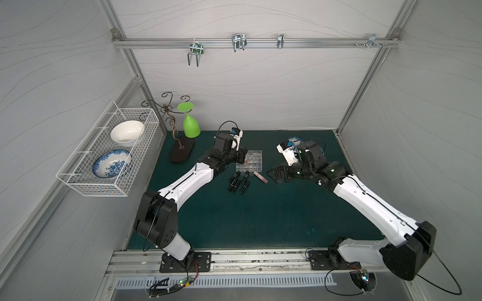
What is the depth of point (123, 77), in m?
0.857
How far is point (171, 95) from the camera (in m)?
0.947
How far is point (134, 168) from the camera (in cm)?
64.2
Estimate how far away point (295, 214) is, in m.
0.878
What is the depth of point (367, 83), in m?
0.985
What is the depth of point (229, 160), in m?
0.717
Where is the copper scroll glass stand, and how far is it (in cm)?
(180, 151), 111.4 cm
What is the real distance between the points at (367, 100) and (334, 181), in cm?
75.8
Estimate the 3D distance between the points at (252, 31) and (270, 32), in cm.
8.2
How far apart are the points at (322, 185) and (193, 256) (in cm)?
53.3
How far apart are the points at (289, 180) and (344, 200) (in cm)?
19.1
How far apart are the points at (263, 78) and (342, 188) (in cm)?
70.7
